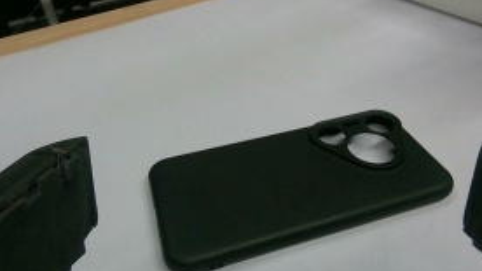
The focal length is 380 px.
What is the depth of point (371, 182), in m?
0.21
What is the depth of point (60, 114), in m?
0.28
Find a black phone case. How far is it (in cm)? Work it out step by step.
Position in the image: (254, 196)
Endpoints: (157, 221), (429, 157)
Size in the image = sqrt((429 - 157)^2 + (221 - 157)^2) = 279 px
Real size: about 15.9 cm
Distance = focal length * real size / size in the image = 380 * 15.9 / 279 = 21.7 cm
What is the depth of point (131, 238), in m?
0.19
